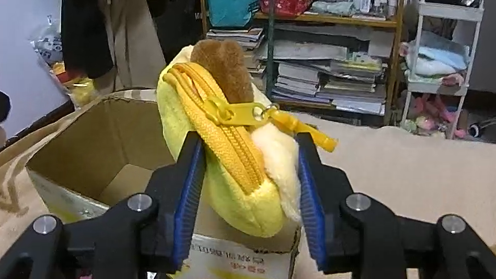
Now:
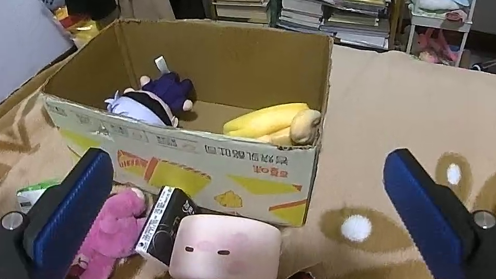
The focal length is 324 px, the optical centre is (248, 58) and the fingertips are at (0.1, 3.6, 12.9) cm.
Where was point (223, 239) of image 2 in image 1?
out of view
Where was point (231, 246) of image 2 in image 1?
out of view
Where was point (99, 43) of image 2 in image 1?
[86, 121]
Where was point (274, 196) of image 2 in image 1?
out of view
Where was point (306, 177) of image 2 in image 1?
[283, 275]
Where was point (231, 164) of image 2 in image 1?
[210, 259]
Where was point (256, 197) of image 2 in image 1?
out of view
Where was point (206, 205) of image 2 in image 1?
out of view
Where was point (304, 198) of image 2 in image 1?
out of view
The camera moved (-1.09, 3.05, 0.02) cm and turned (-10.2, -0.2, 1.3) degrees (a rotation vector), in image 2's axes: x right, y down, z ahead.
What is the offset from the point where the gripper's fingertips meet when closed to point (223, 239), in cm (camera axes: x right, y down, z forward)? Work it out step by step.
Match in image 1: out of view, so can't triangulate
Estimated depth ≈ 19.4 cm
Right of the camera ≈ -1.7 cm
Down from the camera ≈ 12.3 cm
Offset = (right, down, depth) − fingertips = (-1.7, 12.3, 19.4) − (0.1, 3.6, 12.9) = (-1.8, 8.7, 6.5) cm
Would closing now pinch that exact spot? no
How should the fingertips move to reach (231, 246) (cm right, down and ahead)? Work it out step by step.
Match in image 1: out of view, so can't triangulate
Estimated depth ≈ 18.9 cm
Right of the camera ≈ -1.2 cm
Down from the camera ≈ 12.6 cm
Offset = (right, down, depth) − fingertips = (-1.2, 12.6, 18.9) − (0.1, 3.6, 12.9) = (-1.3, 9.0, 6.0) cm
Would closing now pinch that exact spot? no
